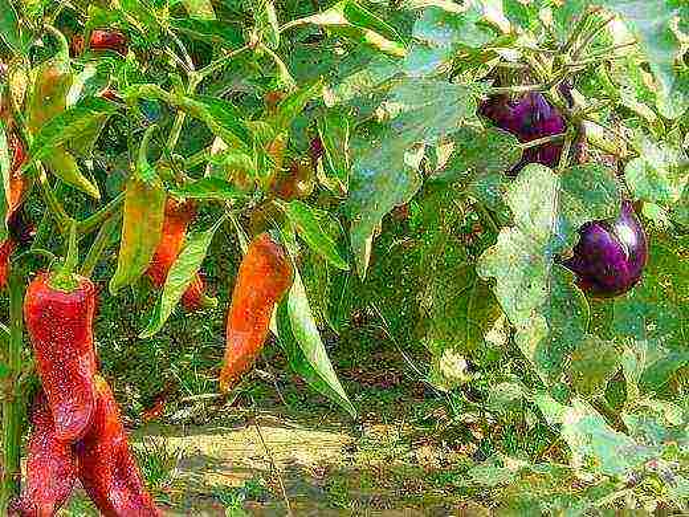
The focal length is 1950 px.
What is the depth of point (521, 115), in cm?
140.8
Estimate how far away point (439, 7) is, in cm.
124.2
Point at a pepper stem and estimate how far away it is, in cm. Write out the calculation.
Position in the image: (68, 265)
Edges: (62, 289), (76, 222)
Apparent size = sqrt((76 - 62)^2 + (289 - 222)^2) = 68 px
Real size: about 5.0 cm
Distance from the camera = focal length * real size / apparent size = 1950 * 5.0 / 68 = 143.4 cm
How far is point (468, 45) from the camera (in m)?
1.23
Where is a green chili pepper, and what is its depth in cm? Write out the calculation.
Position in the image: (139, 222)
Edges: (129, 284), (154, 126)
Apparent size = sqrt((154 - 129)^2 + (284 - 126)^2) = 160 px
Real size: about 10.7 cm
Distance from the camera = focal length * real size / apparent size = 1950 * 10.7 / 160 = 130.4 cm
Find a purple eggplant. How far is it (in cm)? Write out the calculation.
Position in the image: (610, 255)
Edges: (588, 292), (634, 211)
Apparent size = sqrt((634 - 588)^2 + (292 - 211)^2) = 93 px
Real size: about 6.6 cm
Distance from the camera = focal length * real size / apparent size = 1950 * 6.6 / 93 = 138.4 cm
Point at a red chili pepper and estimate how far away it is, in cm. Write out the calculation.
Position in the image: (64, 350)
Edges: (47, 273), (74, 440)
Apparent size = sqrt((74 - 47)^2 + (440 - 273)^2) = 169 px
Real size: about 12.6 cm
Distance from the camera = focal length * real size / apparent size = 1950 * 12.6 / 169 = 145.4 cm
